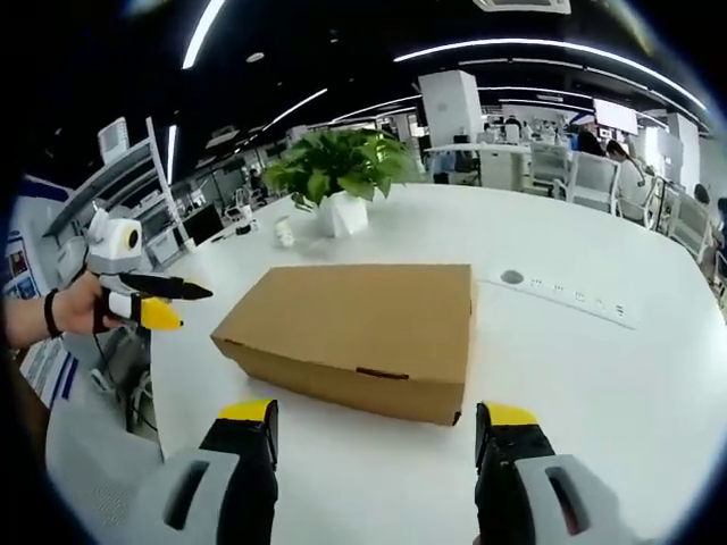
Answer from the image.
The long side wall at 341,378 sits 19 centimeters from the camera.
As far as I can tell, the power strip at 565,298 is 29 centimeters from the camera.
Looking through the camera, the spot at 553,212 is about 55 centimeters away.
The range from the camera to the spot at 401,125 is 484 centimeters.
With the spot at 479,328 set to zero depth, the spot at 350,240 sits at 32 centimeters.
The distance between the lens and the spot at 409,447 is 19 centimeters.
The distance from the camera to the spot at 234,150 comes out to 467 centimeters.
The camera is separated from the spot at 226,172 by 477 centimeters.
